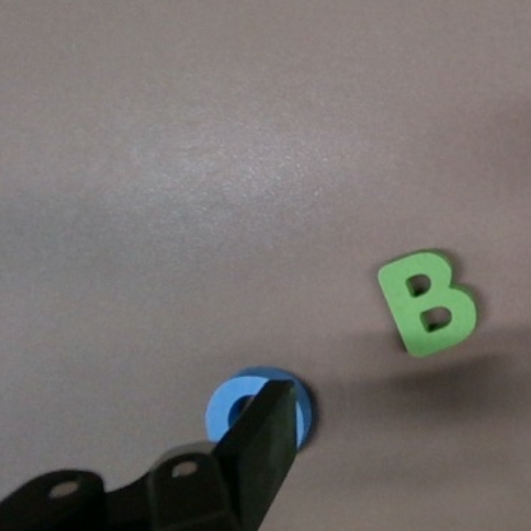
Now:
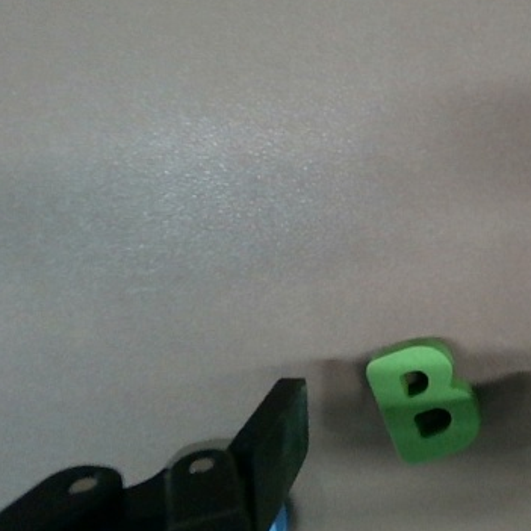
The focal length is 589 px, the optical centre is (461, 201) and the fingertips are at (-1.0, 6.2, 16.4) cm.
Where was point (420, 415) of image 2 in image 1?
[424, 313]
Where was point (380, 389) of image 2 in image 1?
[389, 290]
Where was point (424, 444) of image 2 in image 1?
[428, 337]
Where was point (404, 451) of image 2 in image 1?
[412, 343]
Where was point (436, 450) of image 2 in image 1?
[439, 342]
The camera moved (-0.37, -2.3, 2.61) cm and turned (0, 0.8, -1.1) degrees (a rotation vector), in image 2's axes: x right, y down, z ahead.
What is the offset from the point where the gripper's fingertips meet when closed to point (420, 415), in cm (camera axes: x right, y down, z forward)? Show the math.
Same point in image 1: (424, 313)
Lens distortion: small
Without the rotation = (424, 313) rotated by (0, -0.8, 1.1) degrees = (414, 312)
Shift in y = 312 - 415 = -103 px
Pixels from centre = 312 - 201 = 111 px
Depth = (focal length * move down - pixels from centre * move ahead) / shift = (589 * (-2.3) - 111 * 2.61) / (-103) = (-1354.7 - 289.71) / (-103) = -1644.41 / (-103) = 16.0 cm
Right of the camera = (x - centre x) * depth / focal length = (420 - 461) * 16.0 / 589 = -1.1 cm
Down from the camera = (y - centre y) * depth / focal length = (415 - 201) * 16.0 / 589 = 5.8 cm
From the fingertips = (right, down, depth) - fingertips = (-1.1, 5.8, 16.0) - (-1.0, 6.2, 16.4) = (-0.1, -0.4, -0.4) cm
Between the fingers? yes
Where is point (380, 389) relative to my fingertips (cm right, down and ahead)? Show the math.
Same point in image 1: (389, 290)
Lens distortion: small
Without the rotation = (389, 290) rotated by (0, -0.8, 1.1) degrees = (379, 289)
Shift in y = 289 - 389 = -100 px
Pixels from centre = 289 - 201 = 88 px
Depth = (focal length * move down - pixels from centre * move ahead) / shift = (589 * (-2.3) - 88 * 2.61) / (-100) = (-1354.7 - 229.68) / (-100) = -1584.38 / (-100) = 15.8 cm
Right of the camera = (x - centre x) * depth / focal length = (380 - 461) * 15.8 / 589 = -2.2 cm
Down from the camera = (y - centre y) * depth / focal length = (389 - 201) * 15.8 / 589 = 5.0 cm
From the fingertips = (right, down, depth) - fingertips = (-2.2, 5.0, 15.8) - (-1.0, 6.2, 16.4) = (-1.2, -1.2, -0.6) cm
Between the fingers? maybe
